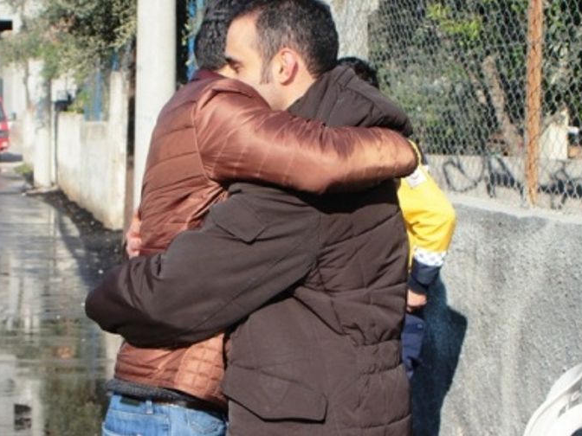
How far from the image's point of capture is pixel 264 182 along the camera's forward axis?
3.07 meters

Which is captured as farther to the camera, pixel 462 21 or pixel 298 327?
pixel 462 21

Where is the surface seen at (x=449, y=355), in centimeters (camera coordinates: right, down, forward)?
(67, 58, 604)

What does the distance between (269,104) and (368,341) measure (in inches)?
22.6

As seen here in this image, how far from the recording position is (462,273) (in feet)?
19.5

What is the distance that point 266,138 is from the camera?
9.95 ft

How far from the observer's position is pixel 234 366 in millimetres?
3141

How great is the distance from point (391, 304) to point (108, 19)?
40.7 ft

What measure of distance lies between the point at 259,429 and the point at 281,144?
2.04 ft

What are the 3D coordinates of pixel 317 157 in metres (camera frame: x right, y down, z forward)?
(0.06, -0.13, 3.00)

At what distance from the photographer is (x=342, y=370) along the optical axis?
3.08m

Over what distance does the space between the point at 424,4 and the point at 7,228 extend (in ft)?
42.4

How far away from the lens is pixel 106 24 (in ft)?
50.3

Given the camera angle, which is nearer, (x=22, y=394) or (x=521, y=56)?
(x=521, y=56)

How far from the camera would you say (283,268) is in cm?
307

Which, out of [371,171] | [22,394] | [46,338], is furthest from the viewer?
[46,338]

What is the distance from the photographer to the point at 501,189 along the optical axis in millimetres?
6102

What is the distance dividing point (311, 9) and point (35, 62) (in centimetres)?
2753

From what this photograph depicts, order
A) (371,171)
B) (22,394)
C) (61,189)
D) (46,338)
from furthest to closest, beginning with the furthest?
(61,189), (46,338), (22,394), (371,171)

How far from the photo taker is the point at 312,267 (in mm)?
3098

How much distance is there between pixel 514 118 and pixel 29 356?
455 cm

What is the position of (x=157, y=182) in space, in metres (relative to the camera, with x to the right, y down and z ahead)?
(-0.31, -0.08, 3.34)
